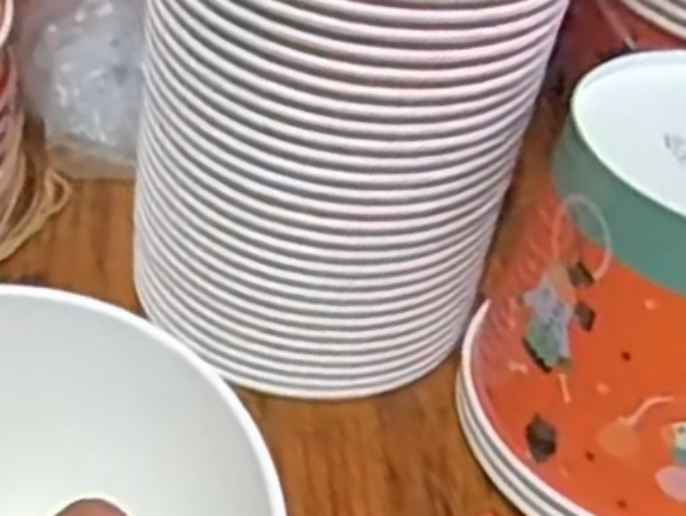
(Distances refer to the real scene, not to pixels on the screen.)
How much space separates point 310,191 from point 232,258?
0.171 feet

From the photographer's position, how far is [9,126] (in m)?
0.52

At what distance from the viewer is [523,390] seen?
18.21 inches

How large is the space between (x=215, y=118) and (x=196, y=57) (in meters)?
0.03

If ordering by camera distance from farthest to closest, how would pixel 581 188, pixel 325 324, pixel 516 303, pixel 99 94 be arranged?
pixel 99 94
pixel 325 324
pixel 516 303
pixel 581 188

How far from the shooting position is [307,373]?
0.52 m

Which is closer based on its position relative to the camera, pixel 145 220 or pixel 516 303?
pixel 516 303

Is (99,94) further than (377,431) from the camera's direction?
Yes

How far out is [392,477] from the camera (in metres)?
0.49

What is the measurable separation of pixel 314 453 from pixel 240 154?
132 millimetres

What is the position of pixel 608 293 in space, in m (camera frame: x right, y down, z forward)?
(0.094, 0.012, 0.415)

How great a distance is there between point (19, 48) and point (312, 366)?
0.24 meters

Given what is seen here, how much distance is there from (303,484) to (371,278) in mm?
91

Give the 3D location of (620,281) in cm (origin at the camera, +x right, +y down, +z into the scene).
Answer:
(9.7, 0.8, 41.0)

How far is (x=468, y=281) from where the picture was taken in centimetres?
49.8

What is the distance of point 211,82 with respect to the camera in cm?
47.1

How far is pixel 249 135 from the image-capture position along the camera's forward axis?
0.48 meters

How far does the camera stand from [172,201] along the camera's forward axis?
0.50m

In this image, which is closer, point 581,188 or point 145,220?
point 581,188

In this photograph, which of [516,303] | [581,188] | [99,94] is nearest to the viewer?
[581,188]

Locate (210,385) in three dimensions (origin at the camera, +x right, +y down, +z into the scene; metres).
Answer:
(-0.039, 0.037, 0.332)

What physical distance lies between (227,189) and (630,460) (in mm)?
198

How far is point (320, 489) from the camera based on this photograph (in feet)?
1.57
